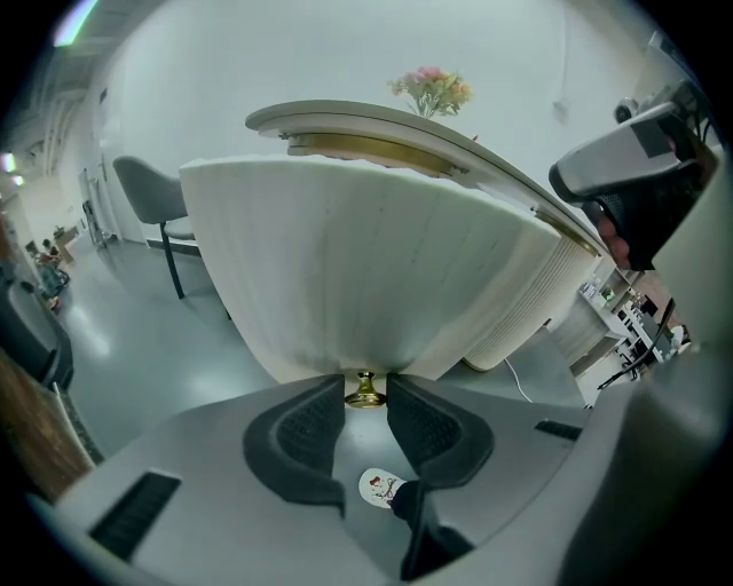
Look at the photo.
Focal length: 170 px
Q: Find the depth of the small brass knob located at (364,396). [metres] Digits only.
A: 0.106
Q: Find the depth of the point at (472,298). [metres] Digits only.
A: 0.085
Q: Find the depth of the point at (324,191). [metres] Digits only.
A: 0.058
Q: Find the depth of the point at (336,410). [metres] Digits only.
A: 0.099
